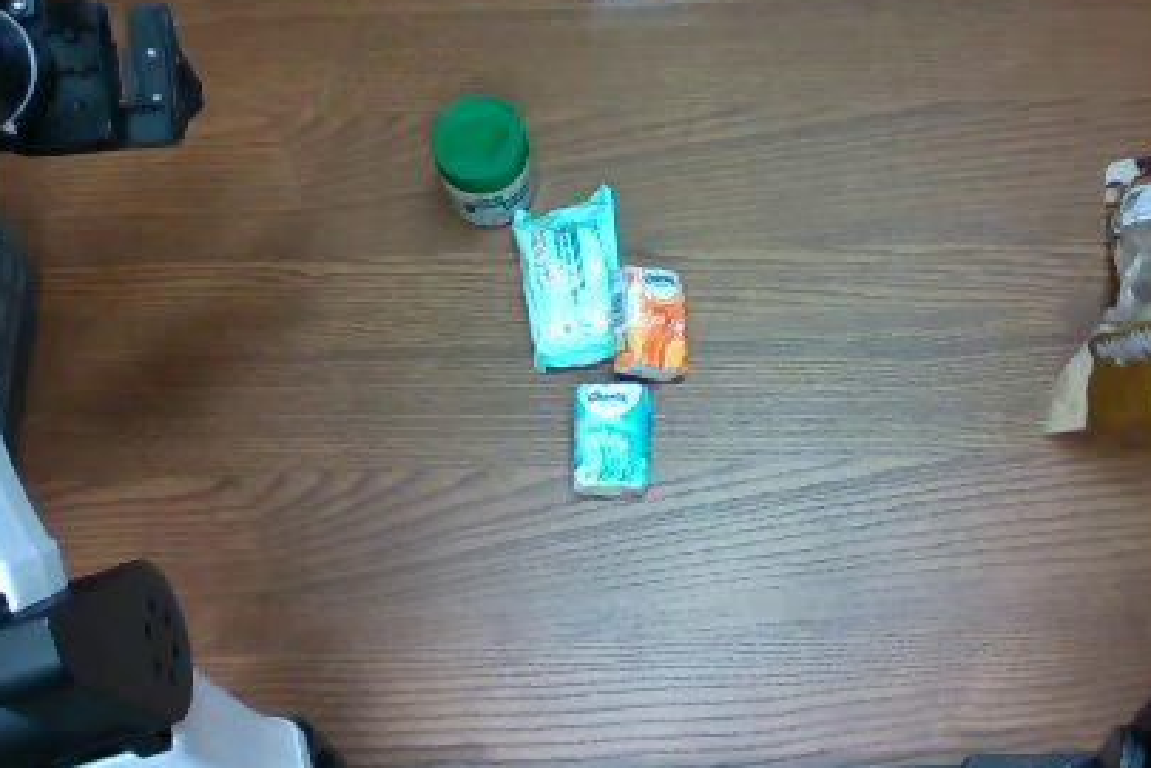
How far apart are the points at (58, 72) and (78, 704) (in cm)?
29.2
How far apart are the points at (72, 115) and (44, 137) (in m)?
0.016
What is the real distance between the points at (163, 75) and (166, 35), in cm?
2.1
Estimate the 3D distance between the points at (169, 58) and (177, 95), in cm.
1.7
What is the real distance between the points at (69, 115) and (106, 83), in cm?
2.2
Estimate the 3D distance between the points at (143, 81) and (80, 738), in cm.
29.3
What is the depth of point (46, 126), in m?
0.580
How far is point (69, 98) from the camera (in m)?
0.580
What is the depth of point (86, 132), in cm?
58.0
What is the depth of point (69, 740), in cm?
45.8
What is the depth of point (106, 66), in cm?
58.0
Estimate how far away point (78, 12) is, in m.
0.579
